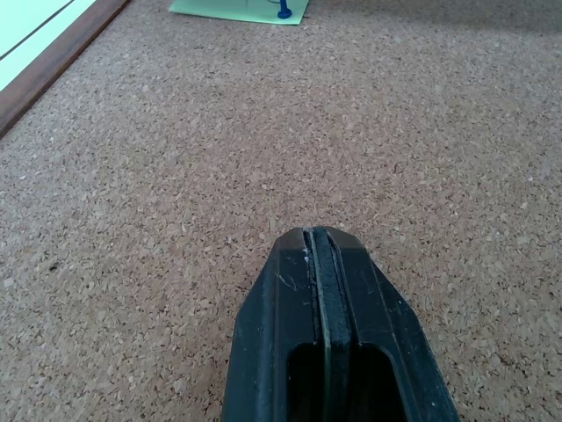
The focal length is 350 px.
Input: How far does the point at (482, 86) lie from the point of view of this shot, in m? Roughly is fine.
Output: Its depth is about 0.14m.
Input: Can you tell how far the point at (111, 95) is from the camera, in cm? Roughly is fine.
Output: Maybe 15cm.
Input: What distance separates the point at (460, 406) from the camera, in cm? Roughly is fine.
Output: I'd estimate 8cm.
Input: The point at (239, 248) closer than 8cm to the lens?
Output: no
